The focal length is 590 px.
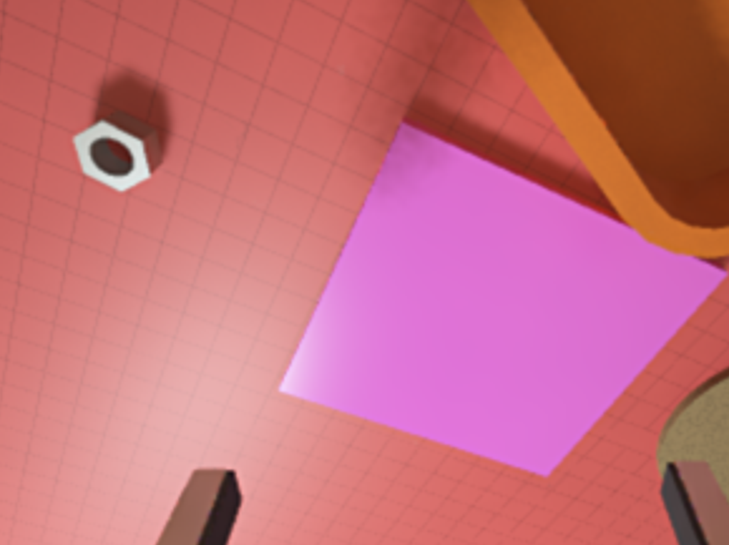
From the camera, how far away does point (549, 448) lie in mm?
205

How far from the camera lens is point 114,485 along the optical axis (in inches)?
9.92

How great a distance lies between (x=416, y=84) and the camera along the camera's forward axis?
0.144 meters

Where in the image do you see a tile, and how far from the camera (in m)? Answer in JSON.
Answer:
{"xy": [488, 307], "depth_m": 0.173}

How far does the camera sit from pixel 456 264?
0.546 feet

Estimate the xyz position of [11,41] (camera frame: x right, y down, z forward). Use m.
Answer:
(-0.080, -0.055, 0.154)

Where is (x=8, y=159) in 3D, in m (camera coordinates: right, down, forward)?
(-0.090, -0.030, 0.173)

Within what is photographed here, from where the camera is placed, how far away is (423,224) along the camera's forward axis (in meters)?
0.161

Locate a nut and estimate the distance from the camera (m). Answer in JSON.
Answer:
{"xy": [111, 164], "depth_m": 0.165}

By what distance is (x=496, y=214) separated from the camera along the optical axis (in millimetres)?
155

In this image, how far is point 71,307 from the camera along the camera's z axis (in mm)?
201

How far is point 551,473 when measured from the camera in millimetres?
220
